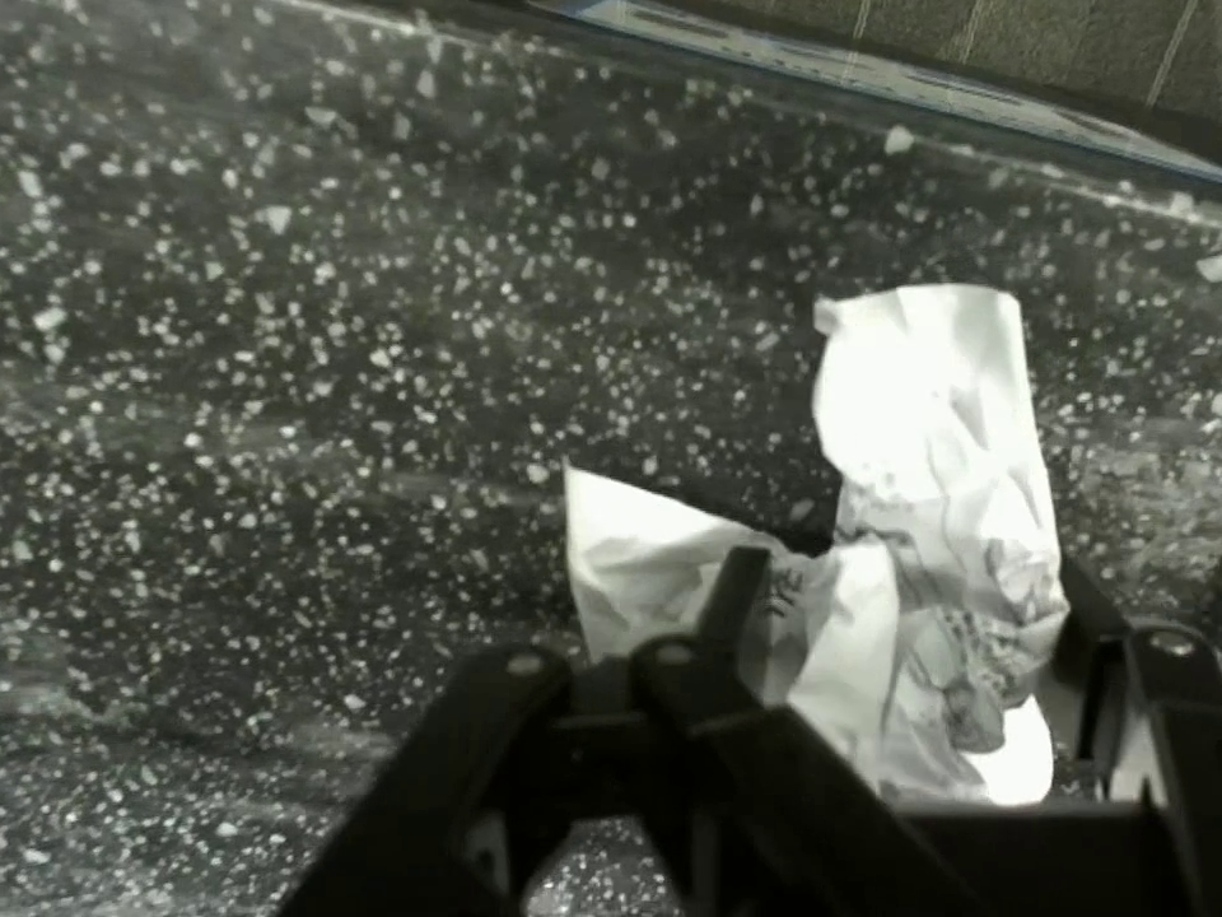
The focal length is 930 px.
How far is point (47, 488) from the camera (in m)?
0.168
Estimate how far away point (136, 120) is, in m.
0.138
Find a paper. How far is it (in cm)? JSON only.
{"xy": [880, 685], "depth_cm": 14.1}
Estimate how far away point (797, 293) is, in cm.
15.0
